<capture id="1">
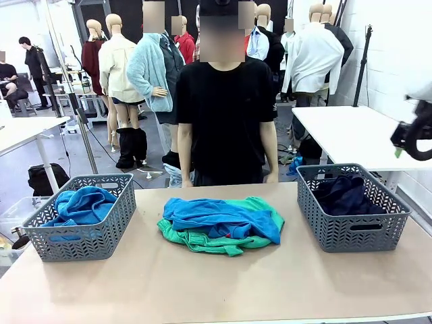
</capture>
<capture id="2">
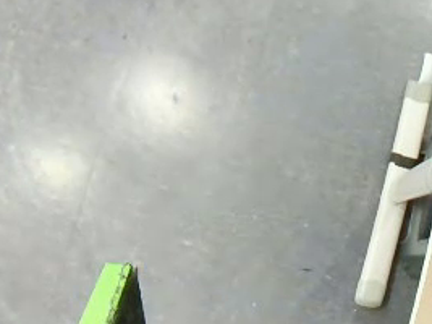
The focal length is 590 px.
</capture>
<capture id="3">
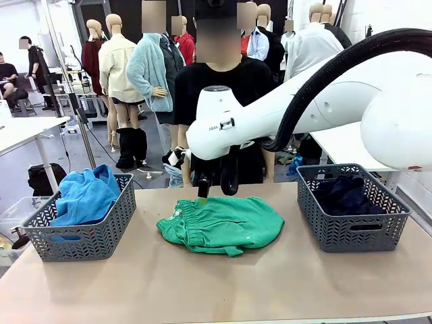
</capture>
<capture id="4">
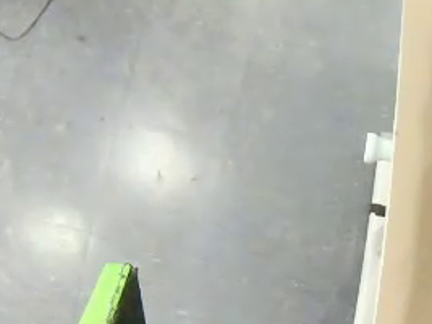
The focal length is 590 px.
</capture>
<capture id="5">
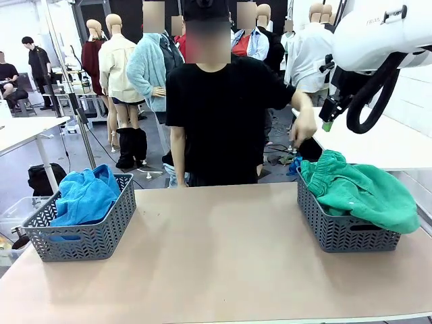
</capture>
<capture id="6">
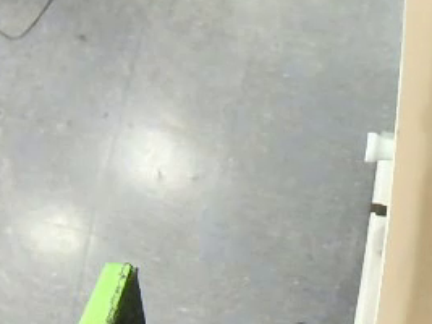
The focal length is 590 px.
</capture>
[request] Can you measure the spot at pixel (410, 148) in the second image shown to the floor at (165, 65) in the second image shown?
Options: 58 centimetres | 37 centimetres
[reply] 58 centimetres
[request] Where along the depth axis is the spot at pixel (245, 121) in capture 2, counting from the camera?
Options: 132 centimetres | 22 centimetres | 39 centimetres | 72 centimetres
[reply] 132 centimetres
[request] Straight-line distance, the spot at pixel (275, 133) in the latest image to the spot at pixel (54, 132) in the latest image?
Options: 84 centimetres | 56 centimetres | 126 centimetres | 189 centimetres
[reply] 56 centimetres
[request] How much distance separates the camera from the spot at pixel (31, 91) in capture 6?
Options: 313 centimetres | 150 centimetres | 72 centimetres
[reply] 150 centimetres
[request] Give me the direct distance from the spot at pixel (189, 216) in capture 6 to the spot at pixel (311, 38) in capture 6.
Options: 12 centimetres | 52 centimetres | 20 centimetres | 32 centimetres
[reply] 52 centimetres
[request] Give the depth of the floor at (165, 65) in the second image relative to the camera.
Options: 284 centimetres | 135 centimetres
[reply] 135 centimetres
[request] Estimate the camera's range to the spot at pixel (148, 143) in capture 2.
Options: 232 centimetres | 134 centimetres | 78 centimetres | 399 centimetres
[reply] 134 centimetres
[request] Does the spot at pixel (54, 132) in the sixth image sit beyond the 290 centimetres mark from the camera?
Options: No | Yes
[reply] No
